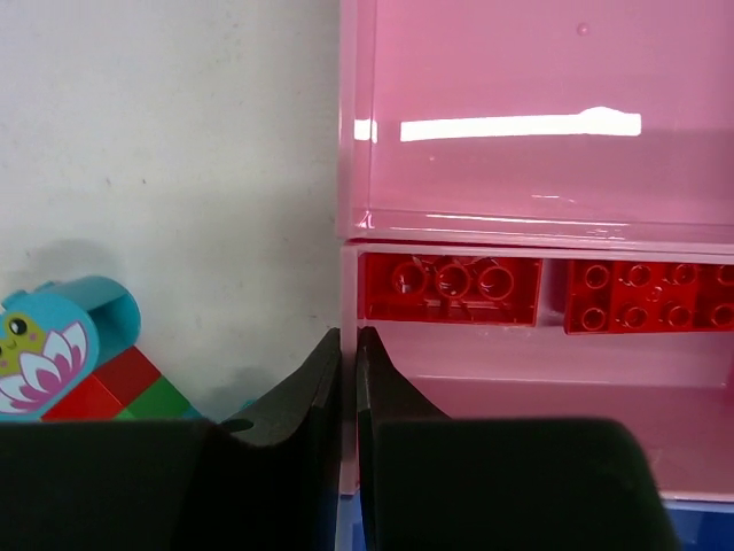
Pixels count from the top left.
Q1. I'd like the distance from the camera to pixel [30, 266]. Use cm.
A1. About 19.8 cm

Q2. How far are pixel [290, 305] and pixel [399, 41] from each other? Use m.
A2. About 0.113 m

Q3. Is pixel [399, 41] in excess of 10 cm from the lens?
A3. Yes

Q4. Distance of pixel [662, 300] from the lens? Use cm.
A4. About 16.2 cm

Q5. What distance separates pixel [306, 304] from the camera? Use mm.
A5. About 197 mm

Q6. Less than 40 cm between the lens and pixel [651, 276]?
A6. Yes

